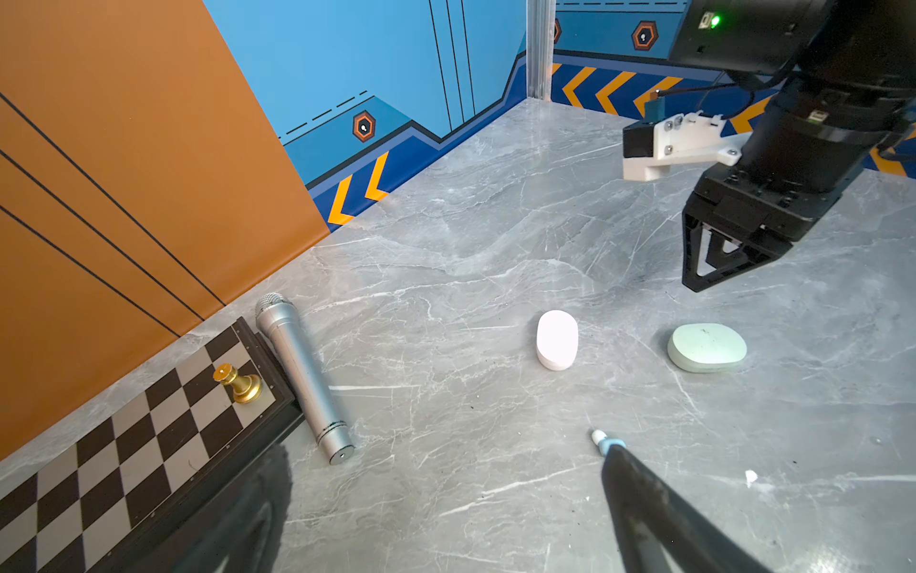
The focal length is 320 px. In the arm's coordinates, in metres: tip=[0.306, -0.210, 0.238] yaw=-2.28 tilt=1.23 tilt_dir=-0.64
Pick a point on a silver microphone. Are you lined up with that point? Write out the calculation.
Silver microphone: at (275, 311)
Spot straight below the gripper: (494, 553)
Offset right in the picture ≈ -0.248 m
Offset up in the picture ≈ 0.226 m
Picture right, in the arm's axes = (cos(yaw), sin(yaw)) = (cos(-2.28), sin(-2.28)) = (-0.651, -0.759)
Picture up, in the arm's axes = (-sin(yaw), cos(yaw)) = (0.759, -0.651)
Move = offset right × picture right + offset up × picture up = -0.248 × (-0.651, -0.759) + 0.226 × (0.759, -0.651) = (0.333, 0.041) m
Target = tip + move = (0.306, -0.210) + (0.333, 0.041) = (0.639, -0.169) m
Distance to move = √(0.333² + 0.041²) = 0.336 m
Lined up (within 0.02 m)? 0.336 ≥ 0.02, so no
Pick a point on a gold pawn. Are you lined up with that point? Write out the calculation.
Gold pawn: at (246, 385)
Spot straight below the gripper: (494, 553)
Offset right in the picture ≈ -0.239 m
Offset up in the picture ≈ 0.130 m
Picture right, in the arm's axes = (cos(yaw), sin(yaw)) = (cos(-2.28), sin(-2.28)) = (-0.651, -0.759)
Picture up, in the arm's axes = (-sin(yaw), cos(yaw)) = (0.759, -0.651)
Move = offset right × picture right + offset up × picture up = -0.239 × (-0.651, -0.759) + 0.130 × (0.759, -0.651) = (0.254, 0.097) m
Target = tip + move = (0.306, -0.210) + (0.254, 0.097) = (0.560, -0.113) m
Distance to move = √(0.254² + 0.097²) = 0.272 m
Lined up (within 0.02 m)? 0.272 ≥ 0.02, so no
